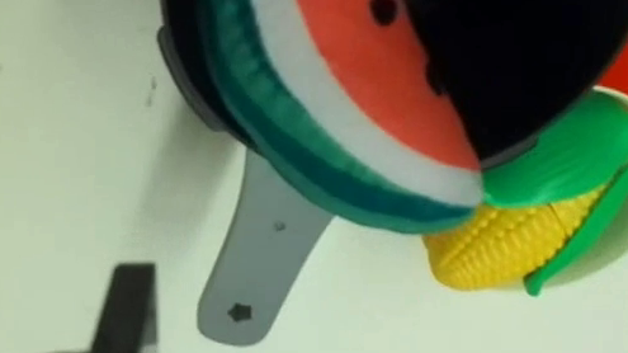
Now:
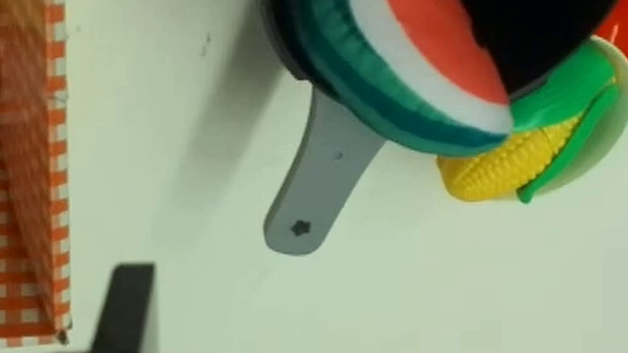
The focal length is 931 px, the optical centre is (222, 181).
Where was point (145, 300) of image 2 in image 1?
on the gripper
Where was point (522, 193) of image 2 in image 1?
[528, 283]
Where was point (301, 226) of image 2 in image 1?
[240, 311]
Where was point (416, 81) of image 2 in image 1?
[344, 133]
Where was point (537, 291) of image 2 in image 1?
out of view
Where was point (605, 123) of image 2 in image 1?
out of view
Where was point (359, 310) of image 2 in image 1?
out of view
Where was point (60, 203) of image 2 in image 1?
out of view
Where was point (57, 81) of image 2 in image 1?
out of view
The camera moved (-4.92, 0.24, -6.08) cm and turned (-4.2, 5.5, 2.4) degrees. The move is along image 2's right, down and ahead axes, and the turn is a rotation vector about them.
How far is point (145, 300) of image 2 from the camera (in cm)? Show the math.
Match in image 1: it moves with the camera, so can't triangulate
Depth ≈ 14.2 cm
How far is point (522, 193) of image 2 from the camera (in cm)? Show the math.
Match in image 1: (528, 283)
Lens distortion: small
With the camera's turn undone = (528, 283) rotated by (4.2, -5.5, -2.4) degrees = (433, 202)
Disparity in x = 433 - 522 = -89 px
Pixels from centre = 433 - 222 = 211 px
Depth = (focal length * move right - pixels from centre * move ahead) / disparity = (931 * (-4.92) - 211 * (-6.08)) / (-89) = (-4580.52 - (-1282.88)) / (-89) = -3297.64 / (-89) = 37.1 cm
